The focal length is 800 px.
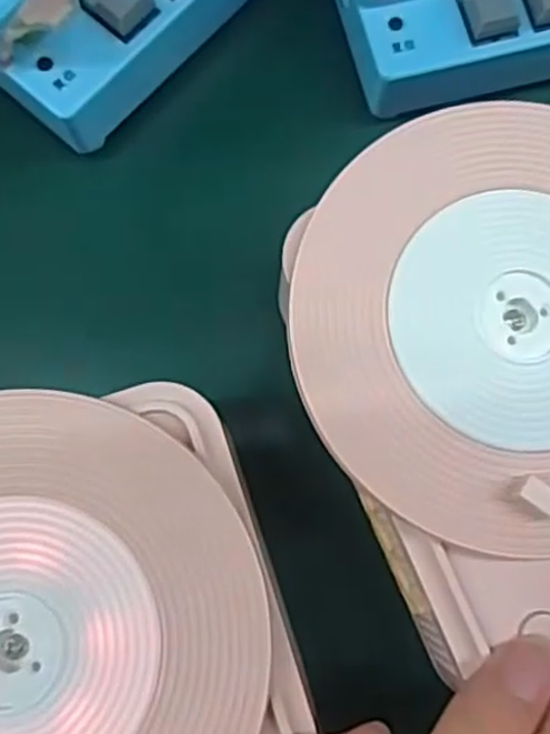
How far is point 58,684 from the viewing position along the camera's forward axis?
163 millimetres

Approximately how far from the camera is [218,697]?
16.3cm

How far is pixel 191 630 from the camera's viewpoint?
165 millimetres

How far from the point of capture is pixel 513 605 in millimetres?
173

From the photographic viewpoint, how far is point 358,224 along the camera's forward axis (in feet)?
0.58

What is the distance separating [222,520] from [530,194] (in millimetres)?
100

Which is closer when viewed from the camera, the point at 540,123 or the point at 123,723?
the point at 123,723

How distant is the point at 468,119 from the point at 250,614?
0.392ft

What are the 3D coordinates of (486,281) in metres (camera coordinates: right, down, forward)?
(0.048, -0.020, 0.178)

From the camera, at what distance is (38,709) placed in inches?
6.41

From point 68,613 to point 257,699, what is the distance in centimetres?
4.1

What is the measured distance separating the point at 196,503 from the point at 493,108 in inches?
4.43

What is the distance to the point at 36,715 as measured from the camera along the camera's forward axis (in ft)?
0.53

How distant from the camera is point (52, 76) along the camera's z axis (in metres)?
0.21

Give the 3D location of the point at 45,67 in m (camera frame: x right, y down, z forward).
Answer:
(-0.061, -0.080, 0.209)

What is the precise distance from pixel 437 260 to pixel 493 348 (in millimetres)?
23

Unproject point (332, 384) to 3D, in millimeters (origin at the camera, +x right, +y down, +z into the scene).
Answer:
(13, 3, 173)

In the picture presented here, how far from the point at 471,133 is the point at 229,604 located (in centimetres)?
11.6

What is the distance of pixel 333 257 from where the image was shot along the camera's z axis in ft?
0.58
